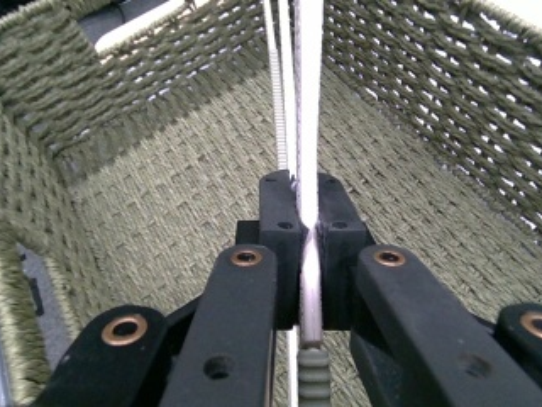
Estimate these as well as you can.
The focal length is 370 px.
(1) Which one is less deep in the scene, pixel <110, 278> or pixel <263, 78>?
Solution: pixel <110, 278>
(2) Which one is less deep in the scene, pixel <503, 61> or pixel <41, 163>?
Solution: pixel <503, 61>
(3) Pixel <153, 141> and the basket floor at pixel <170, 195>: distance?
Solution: 60 mm
